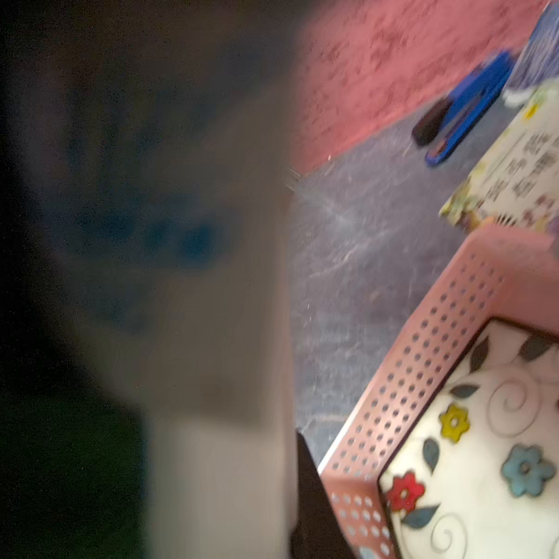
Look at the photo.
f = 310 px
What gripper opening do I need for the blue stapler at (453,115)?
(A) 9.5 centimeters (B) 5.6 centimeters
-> B
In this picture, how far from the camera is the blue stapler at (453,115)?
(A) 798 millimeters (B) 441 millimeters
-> B
